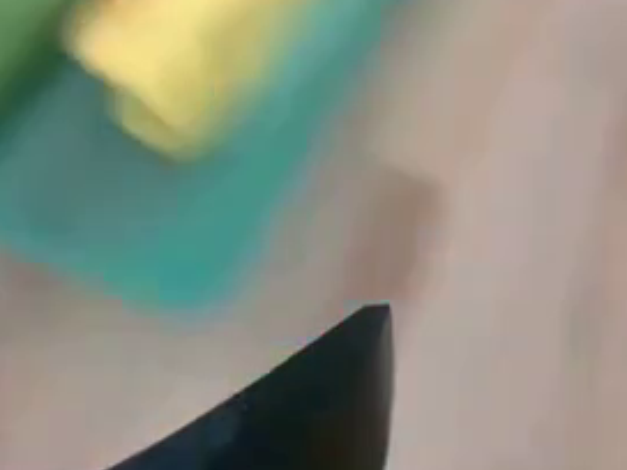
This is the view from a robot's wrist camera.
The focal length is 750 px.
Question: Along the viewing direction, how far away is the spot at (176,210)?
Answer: The spot at (176,210) sits about 26.0 cm away.

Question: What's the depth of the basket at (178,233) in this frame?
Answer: The depth is 25.3 cm.

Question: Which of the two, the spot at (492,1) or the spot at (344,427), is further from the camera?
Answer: Farther: the spot at (492,1)

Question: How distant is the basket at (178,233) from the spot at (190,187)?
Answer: About 1.8 cm apart.

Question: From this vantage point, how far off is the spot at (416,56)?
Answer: Approximately 27.7 cm.

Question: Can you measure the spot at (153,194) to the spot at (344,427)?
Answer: 19.5 cm or so.

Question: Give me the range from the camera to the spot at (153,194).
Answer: The depth is 26.3 cm.

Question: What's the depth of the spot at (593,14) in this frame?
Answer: 27.4 cm or so.

